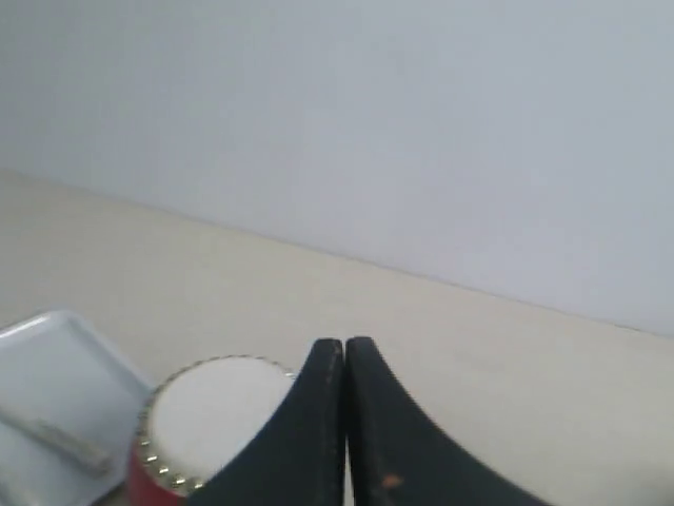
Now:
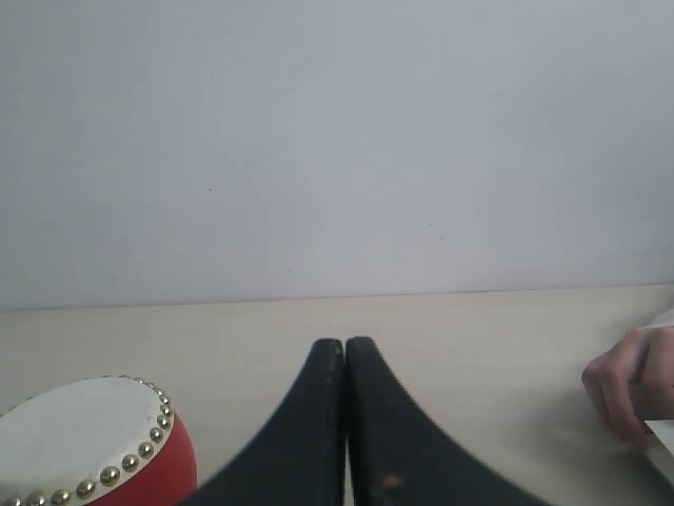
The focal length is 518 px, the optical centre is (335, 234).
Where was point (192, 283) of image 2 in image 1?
[339, 241]
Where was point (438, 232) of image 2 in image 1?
[607, 263]
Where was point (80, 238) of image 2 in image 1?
[251, 178]
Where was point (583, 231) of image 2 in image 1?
out of view
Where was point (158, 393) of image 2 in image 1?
hidden
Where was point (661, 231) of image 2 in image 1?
out of view
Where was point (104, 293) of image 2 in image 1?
[261, 229]
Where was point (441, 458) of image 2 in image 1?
on the gripper
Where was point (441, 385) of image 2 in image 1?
[567, 436]
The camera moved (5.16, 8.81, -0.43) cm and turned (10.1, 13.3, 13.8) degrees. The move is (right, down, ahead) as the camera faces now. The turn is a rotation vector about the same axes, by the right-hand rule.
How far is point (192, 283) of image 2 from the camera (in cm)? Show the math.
In image 1: (339, 241)
Lens distortion: small
Without the rotation = (339, 241) rotated by (-10.1, -13.3, -13.8) degrees = (230, 348)
Shift in y = 348 - 283 = 65 px
Pixels from centre = 348 - 234 = 114 px
Depth = (focal length × move down - pixels from centre × move ahead) / shift = (518 × 8.81 - 114 × (-0.43)) / 65 = (4563.58 - (-49.02)) / 65 = 4612.6 / 65 = 71.0 cm
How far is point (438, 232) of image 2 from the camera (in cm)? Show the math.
In image 1: (607, 263)
Lens distortion: small
Without the rotation = (607, 263) rotated by (-10.1, -13.3, -13.8) degrees = (481, 301)
Shift in y = 301 - 232 = 69 px
Pixels from centre = 301 - 234 = 67 px
Depth = (focal length × move down - pixels from centre × move ahead) / shift = (518 × 8.81 - 67 × (-0.43)) / 69 = (4563.58 - (-28.81)) / 69 = 4592.39 / 69 = 66.6 cm
